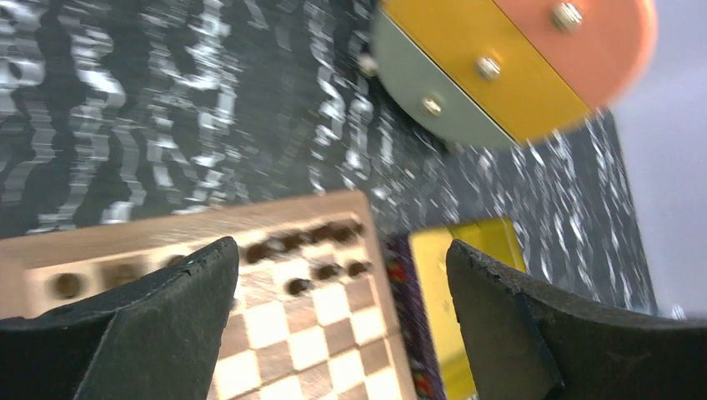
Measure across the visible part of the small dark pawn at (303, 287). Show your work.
Real size ≈ 2.3 cm
Opposite edges: (286, 287), (313, 287)
Size in pixels = 313 − 286 = 27 px
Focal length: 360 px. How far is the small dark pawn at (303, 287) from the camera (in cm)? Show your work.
Distance from the camera = focal length × real size ÷ size in pixels = 360 × 2.3 ÷ 27 = 30.7 cm
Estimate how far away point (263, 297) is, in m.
0.295
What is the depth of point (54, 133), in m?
0.270
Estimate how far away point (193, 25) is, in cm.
34.9
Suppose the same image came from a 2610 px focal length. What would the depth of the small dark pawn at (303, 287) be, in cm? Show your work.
Distance from the camera = focal length × real size ÷ size in pixels = 2610 × 2.3 ÷ 27 = 222.3 cm
